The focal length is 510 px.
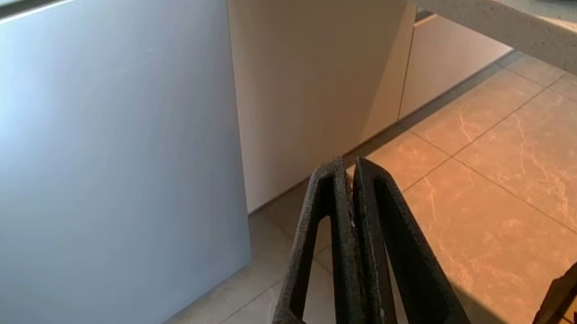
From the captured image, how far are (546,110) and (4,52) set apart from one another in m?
1.639

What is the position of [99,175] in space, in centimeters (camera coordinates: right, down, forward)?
(-30.2, 2.2, 82.8)

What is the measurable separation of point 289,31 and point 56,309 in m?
0.687

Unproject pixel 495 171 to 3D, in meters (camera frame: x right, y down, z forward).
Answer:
(0.627, 0.026, 1.520)

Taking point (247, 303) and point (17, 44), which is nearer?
point (17, 44)

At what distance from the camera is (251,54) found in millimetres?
1004

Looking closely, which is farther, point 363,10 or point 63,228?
point 363,10

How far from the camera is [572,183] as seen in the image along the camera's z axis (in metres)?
1.477

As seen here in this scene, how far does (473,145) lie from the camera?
5.259ft

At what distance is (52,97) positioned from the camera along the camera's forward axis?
0.712m

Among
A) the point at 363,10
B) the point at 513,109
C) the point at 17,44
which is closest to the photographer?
the point at 17,44

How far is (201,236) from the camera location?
42.60 inches

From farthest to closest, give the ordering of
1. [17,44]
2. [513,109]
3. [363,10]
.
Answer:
[513,109] → [363,10] → [17,44]

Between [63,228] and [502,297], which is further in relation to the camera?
[502,297]

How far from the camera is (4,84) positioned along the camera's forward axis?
2.165 feet

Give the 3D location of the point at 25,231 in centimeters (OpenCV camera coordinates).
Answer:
(-40.2, 10.6, 78.8)

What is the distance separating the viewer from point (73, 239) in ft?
2.807

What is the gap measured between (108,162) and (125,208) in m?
0.108

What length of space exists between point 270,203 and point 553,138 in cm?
94.9

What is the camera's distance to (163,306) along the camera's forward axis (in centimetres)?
111.7

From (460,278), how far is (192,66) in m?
0.842

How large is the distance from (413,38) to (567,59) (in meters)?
0.929

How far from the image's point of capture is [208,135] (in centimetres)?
94.5
